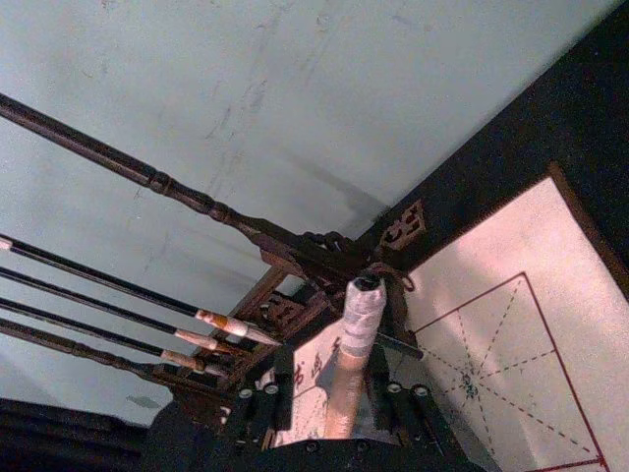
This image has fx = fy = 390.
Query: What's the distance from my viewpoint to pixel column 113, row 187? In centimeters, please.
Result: 39.2 centimeters
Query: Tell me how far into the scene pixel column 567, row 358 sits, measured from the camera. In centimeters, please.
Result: 18.9 centimeters
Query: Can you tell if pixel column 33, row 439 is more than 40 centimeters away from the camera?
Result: yes
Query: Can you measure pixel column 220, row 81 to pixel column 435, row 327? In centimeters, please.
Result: 24.9 centimeters
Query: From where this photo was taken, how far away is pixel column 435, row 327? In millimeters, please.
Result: 272 millimeters
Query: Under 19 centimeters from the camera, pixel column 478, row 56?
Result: no
